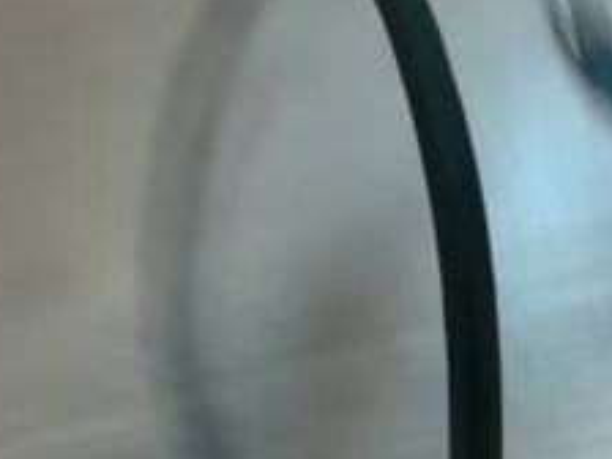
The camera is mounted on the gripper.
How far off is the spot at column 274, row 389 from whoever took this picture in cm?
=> 28.2 cm
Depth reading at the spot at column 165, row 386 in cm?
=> 28.7 cm
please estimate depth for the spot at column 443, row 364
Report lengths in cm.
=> 27.3 cm
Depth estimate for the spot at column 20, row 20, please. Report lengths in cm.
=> 30.2 cm
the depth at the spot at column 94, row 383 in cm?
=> 29.0 cm
